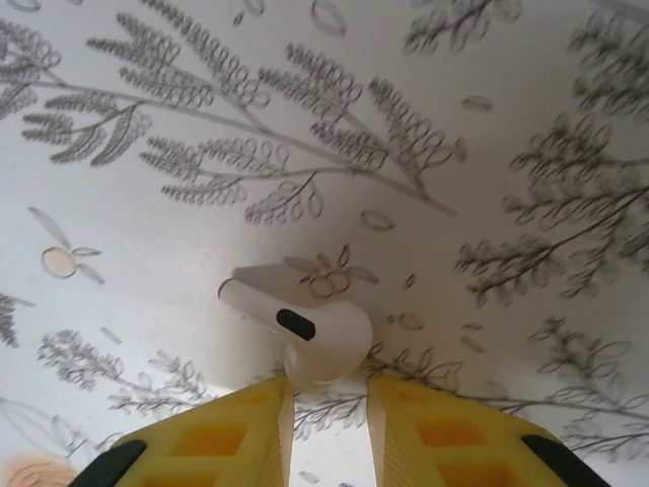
Which way and how far, horizontally and vertically, to line the fingers up with the tiny white plastic earbud? Reply in plain English. 0.0 inches left and 0.7 inches up should do it.
